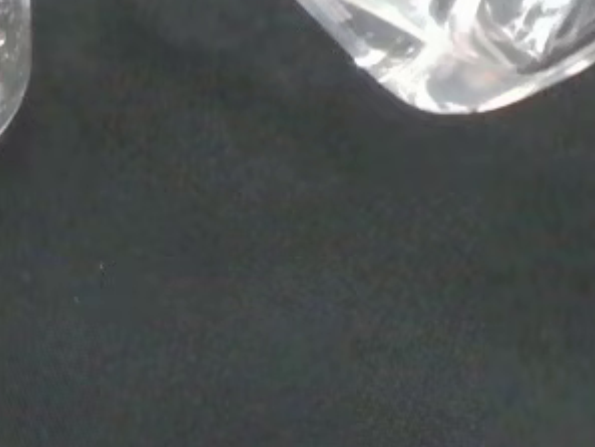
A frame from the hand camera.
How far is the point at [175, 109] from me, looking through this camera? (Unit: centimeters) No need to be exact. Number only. 26
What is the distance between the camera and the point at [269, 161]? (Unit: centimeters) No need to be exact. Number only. 26
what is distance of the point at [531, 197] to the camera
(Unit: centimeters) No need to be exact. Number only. 27
